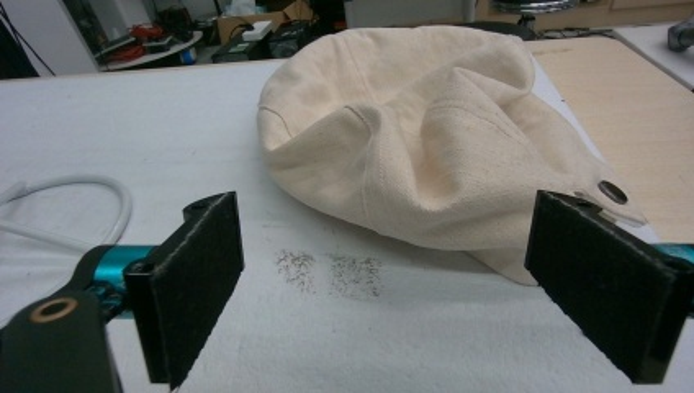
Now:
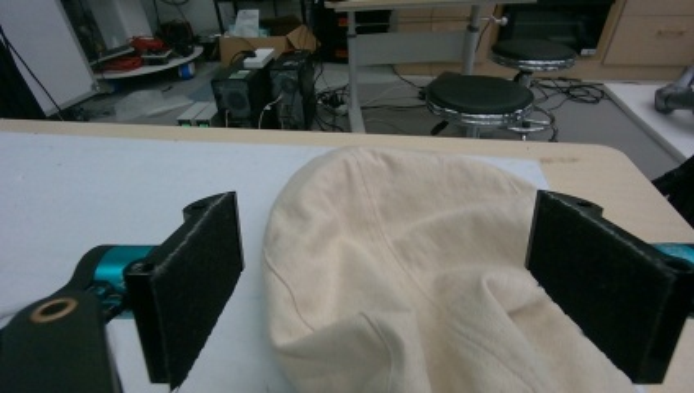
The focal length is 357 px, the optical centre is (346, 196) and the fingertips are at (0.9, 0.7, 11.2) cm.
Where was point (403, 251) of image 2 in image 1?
[392, 108]
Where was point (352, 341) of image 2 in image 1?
[337, 130]
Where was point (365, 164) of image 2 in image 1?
[352, 41]
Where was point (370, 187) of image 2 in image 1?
[358, 61]
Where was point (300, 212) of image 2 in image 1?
[291, 75]
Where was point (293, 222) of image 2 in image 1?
[285, 82]
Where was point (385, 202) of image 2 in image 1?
[373, 72]
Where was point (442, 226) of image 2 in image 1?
[427, 80]
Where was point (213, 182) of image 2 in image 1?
[214, 92]
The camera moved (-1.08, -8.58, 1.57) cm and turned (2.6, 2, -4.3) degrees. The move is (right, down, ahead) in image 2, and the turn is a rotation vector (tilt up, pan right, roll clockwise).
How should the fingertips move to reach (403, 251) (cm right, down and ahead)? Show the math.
Match in image 1: (392, 108)
Lens distortion: small
Corrected for the turn = (392, 108) rotated by (-2.6, -2, 4.3) degrees = (385, 128)
Parallax in y = 128 - 251 = -123 px
Pixels from centre = 128 - 196 = -68 px
Depth = (focal length × move down - pixels from centre × move ahead) / parallax = (357 × (-8.58) - (-68) × 1.57) / (-123) = (-3063.06 - (-106.76)) / (-123) = -2956.3 / (-123) = 24.0 cm
Right of the camera = (x - centre x) × depth / focal length = (403 - 346) × 24.0 / 357 = 3.8 cm
Down from the camera = (y - centre y) × depth / focal length = (251 - 196) × 24.0 / 357 = 3.7 cm
Offset = (right, down, depth) - fingertips = (3.8, 3.7, 24.0) - (0.9, 0.7, 11.2) = (2.9, 3.0, 12.8) cm
Between the fingers? no
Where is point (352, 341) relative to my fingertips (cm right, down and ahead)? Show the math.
Match in image 1: (337, 130)
Lens distortion: small
Corrected for the turn = (337, 130) rotated by (-2.6, -2, 4.3) degrees = (329, 146)
Parallax in y = 146 - 341 = -195 px
Pixels from centre = 146 - 196 = -50 px
Depth = (focal length × move down - pixels from centre × move ahead) / parallax = (357 × (-8.58) - (-50) × 1.57) / (-195) = (-3063.06 - (-78.5)) / (-195) = -2984.56 / (-195) = 15.3 cm
Right of the camera = (x - centre x) × depth / focal length = (352 - 346) × 15.3 / 357 = 0.3 cm
Down from the camera = (y - centre y) × depth / focal length = (341 - 196) × 15.3 / 357 = 6.2 cm
Offset = (right, down, depth) - fingertips = (0.3, 6.2, 15.3) - (0.9, 0.7, 11.2) = (-0.6, 5.5, 4.1) cm
Between the fingers? no
